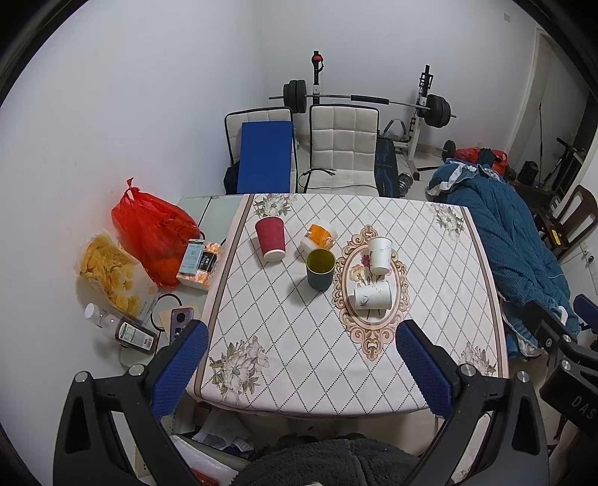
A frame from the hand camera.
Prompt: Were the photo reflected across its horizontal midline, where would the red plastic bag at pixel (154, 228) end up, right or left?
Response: Left

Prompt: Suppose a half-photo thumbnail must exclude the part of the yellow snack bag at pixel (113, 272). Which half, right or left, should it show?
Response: Right

